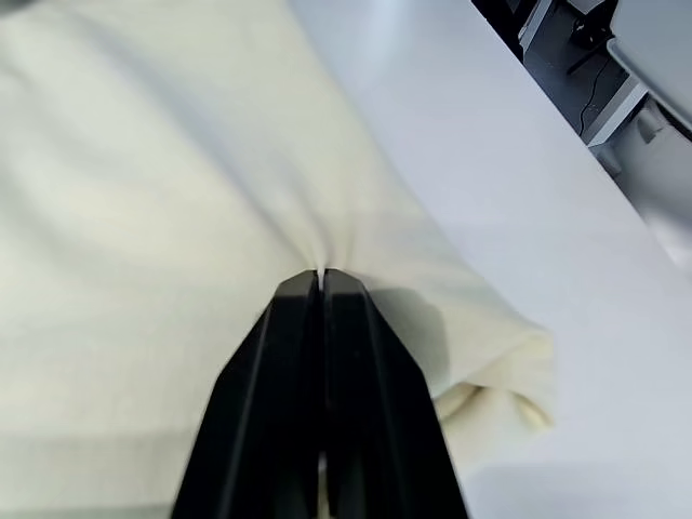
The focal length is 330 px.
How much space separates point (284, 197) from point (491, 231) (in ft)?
0.251

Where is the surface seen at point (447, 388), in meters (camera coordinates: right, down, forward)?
(0.026, 0.030, 0.084)

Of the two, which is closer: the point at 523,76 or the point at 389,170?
the point at 389,170

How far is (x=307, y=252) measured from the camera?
0.100 meters

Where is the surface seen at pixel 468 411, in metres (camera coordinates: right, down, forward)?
(0.031, 0.035, 0.082)

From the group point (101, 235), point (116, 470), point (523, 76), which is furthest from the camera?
point (523, 76)

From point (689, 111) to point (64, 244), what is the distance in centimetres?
23.0

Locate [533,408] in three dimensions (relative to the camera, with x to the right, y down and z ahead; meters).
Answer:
(0.046, 0.033, 0.080)

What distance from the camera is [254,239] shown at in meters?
0.100

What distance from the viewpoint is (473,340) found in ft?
0.281

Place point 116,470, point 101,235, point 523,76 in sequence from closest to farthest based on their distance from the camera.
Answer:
point 116,470 < point 101,235 < point 523,76

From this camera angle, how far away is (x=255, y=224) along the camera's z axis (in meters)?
0.103

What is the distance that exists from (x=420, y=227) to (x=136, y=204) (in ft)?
0.295

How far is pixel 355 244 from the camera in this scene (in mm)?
103

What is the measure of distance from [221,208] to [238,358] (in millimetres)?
58

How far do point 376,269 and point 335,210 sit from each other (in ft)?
0.086

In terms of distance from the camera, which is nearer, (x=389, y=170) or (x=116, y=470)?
(x=116, y=470)

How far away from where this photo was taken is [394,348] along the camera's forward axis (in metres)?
0.064

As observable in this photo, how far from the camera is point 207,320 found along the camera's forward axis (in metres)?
0.088

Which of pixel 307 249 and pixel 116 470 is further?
pixel 307 249

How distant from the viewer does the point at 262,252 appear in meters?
0.098

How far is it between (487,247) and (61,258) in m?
0.133

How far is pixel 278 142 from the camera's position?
12.6 centimetres
